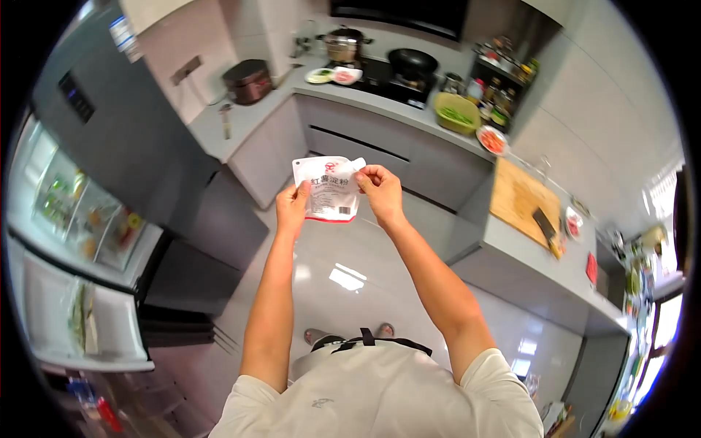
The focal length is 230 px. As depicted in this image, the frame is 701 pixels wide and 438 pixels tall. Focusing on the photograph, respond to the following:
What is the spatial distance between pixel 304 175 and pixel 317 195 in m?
0.07

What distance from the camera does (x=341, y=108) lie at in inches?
50.78

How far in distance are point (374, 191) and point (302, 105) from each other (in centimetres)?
125.3

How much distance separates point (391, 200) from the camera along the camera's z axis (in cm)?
41.4

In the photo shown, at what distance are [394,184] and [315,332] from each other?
1.23 metres

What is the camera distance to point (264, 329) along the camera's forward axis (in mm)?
350

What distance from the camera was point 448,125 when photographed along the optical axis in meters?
0.98

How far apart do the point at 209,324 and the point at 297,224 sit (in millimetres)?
1451

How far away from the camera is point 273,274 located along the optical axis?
413mm

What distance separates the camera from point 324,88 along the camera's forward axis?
1221 mm

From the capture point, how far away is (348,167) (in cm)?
43.9

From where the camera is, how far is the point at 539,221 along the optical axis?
79.3cm

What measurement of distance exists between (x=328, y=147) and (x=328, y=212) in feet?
4.41

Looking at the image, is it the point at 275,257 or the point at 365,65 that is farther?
the point at 365,65

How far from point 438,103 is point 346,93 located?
534mm

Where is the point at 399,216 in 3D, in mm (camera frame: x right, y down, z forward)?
(93, -9, 409)

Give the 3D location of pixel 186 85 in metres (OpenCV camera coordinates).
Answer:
(-1.038, -0.869, 0.949)

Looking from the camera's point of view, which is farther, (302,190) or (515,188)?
(515,188)

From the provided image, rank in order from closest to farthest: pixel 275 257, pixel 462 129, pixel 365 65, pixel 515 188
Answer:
pixel 275 257, pixel 515 188, pixel 462 129, pixel 365 65

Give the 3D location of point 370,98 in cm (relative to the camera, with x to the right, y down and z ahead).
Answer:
(12.4, -69.4, 113.2)

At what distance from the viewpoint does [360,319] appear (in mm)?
1505

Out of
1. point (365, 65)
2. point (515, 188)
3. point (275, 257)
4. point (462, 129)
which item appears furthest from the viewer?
point (365, 65)

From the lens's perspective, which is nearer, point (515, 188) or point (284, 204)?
point (284, 204)
